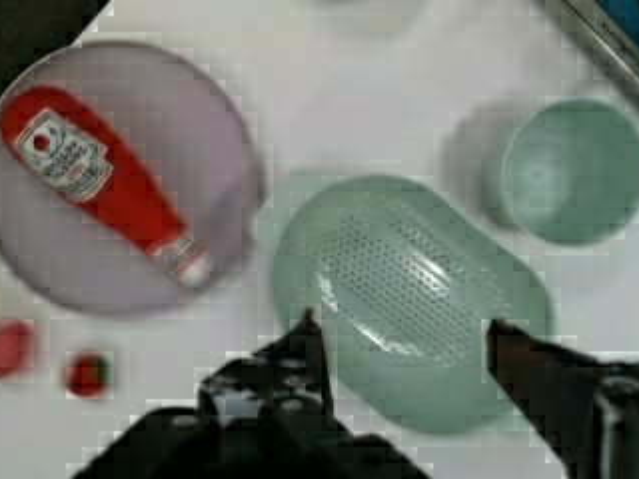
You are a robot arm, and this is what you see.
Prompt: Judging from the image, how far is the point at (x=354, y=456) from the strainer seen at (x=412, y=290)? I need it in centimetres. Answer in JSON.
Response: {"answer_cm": 44.4}

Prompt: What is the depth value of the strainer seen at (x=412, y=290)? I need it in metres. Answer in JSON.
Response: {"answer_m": 0.525}

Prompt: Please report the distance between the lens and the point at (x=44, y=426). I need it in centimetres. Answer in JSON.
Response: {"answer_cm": 56.2}

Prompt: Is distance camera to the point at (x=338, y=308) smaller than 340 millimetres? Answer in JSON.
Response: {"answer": false}

